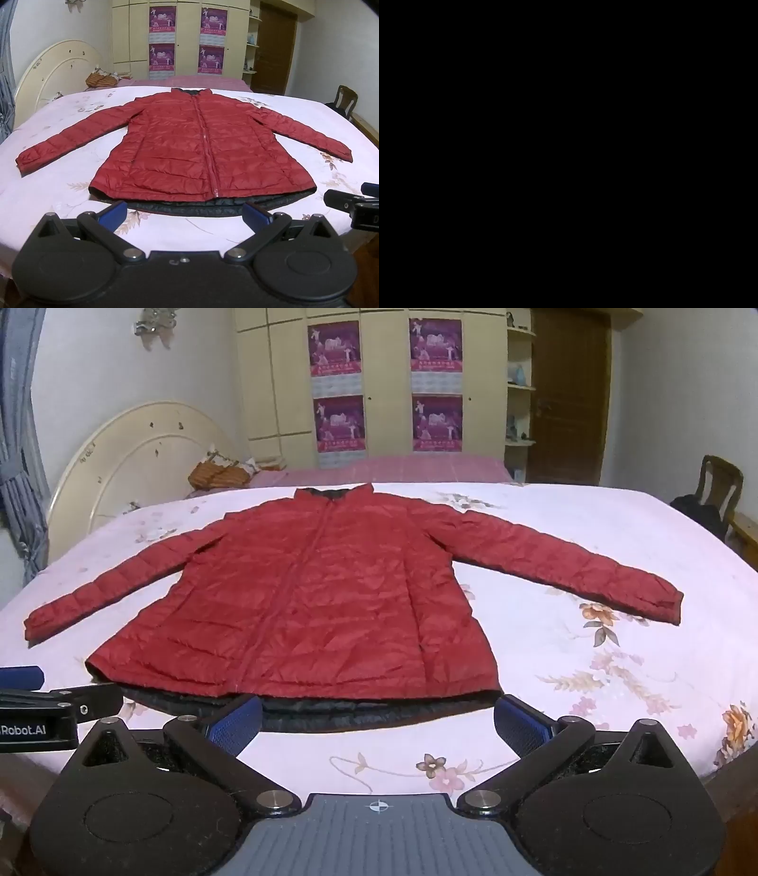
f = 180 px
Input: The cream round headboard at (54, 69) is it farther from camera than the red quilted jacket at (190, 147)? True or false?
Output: true
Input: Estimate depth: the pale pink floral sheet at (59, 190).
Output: around 26.7 centimetres
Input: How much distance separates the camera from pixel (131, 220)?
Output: around 23.7 centimetres
